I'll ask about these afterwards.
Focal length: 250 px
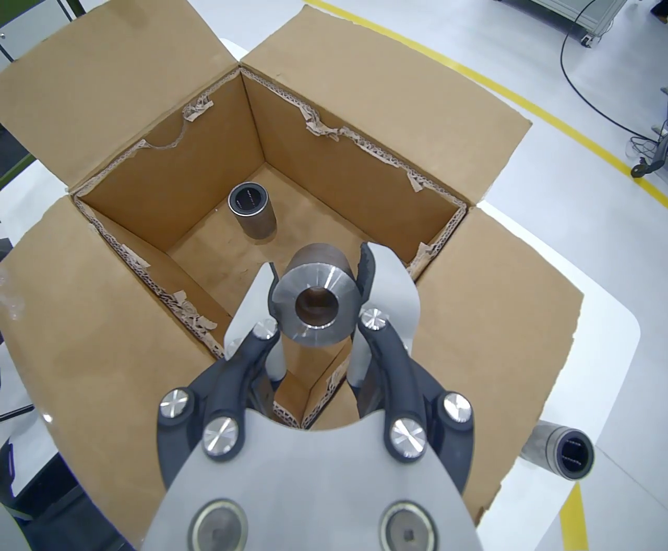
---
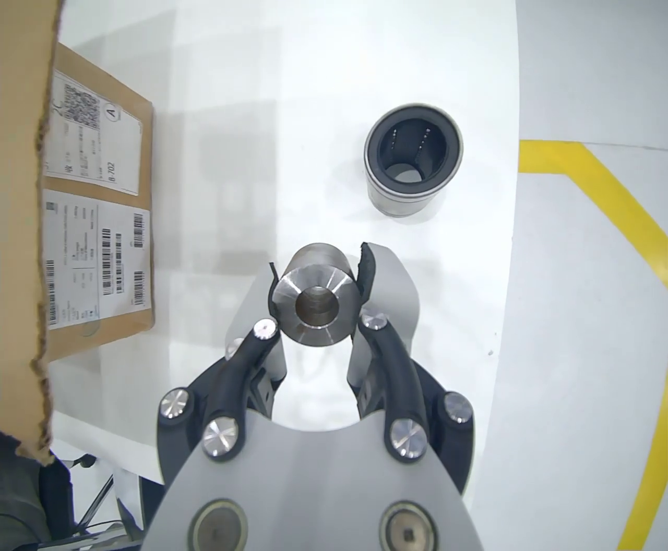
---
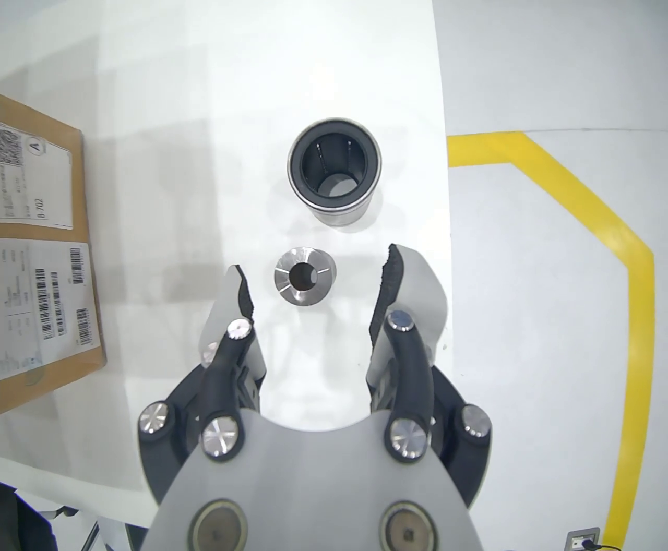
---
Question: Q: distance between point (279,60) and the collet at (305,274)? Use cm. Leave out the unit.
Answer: 18.5

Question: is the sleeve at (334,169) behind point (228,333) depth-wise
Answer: Yes

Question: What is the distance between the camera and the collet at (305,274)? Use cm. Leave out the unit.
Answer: 16.0

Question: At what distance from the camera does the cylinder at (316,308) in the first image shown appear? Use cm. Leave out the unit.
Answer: 10.6

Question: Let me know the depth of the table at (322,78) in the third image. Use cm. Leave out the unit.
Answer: 19.7

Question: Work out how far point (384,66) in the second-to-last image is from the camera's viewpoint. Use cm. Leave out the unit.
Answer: 19.3

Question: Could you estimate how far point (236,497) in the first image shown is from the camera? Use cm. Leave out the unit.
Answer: 4.7

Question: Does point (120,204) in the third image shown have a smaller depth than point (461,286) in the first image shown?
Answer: No

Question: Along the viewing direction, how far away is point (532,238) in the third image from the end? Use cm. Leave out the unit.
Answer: 37.8

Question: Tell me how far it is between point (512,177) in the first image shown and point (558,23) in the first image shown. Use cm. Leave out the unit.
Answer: 193.9

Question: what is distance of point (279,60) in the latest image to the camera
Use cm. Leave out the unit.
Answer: 20.1

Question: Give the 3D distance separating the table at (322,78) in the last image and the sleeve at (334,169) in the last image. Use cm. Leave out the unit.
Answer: 8.3

